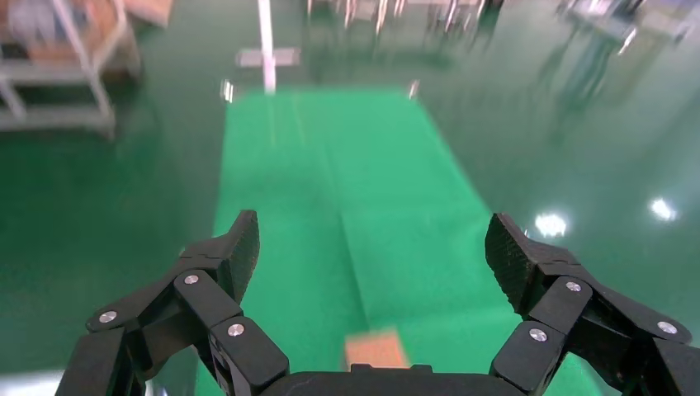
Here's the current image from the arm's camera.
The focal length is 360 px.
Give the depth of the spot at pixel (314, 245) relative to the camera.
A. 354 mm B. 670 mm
B. 670 mm
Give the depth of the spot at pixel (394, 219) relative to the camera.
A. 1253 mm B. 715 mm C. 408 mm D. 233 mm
B. 715 mm
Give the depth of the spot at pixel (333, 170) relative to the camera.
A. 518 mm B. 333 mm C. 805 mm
C. 805 mm
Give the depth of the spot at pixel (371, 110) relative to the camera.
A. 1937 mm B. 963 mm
B. 963 mm
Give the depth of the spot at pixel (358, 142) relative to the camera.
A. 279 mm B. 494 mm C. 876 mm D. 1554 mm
C. 876 mm
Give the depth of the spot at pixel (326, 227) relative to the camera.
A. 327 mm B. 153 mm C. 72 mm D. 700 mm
D. 700 mm
